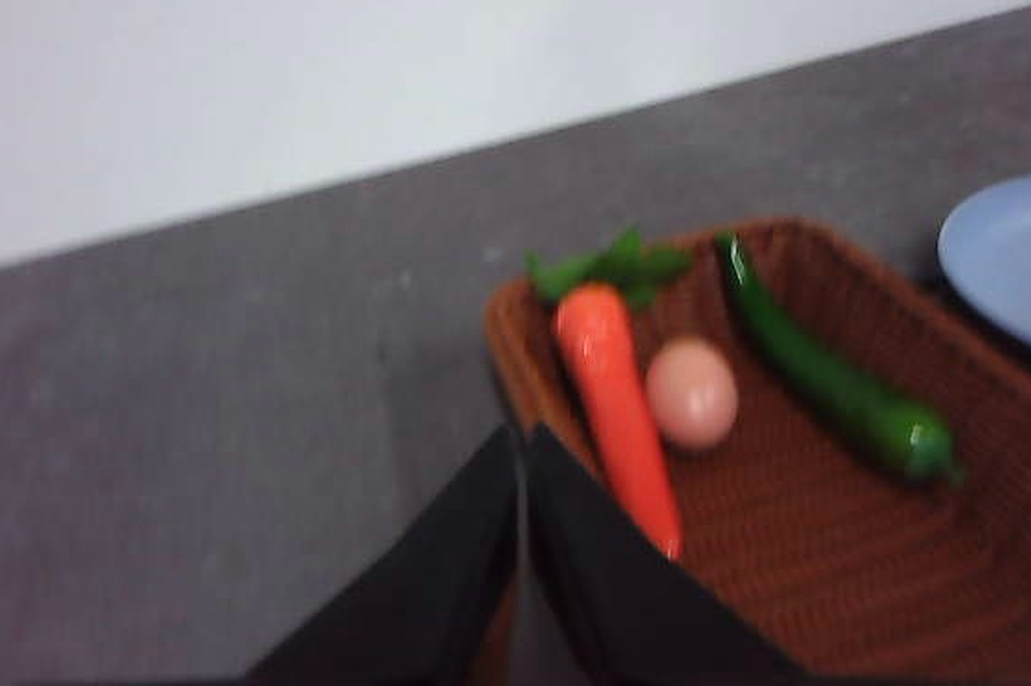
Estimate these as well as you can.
Planning a pinch grasp on the pale egg @ column 691, row 390: how wide is it? (Unit: centimeters) Reply in plain English.
Answer: Just about 4.2 cm.
So which is further, the brown woven wicker basket @ column 949, row 578 or the green pepper @ column 830, row 390? Reply in plain English.
Answer: The green pepper, by depth.
Give me the direct distance from the green pepper @ column 830, row 390 to the pale egg @ column 691, row 390. (Unit: centimeters) Reply in plain English.
Answer: roughly 6.4 cm
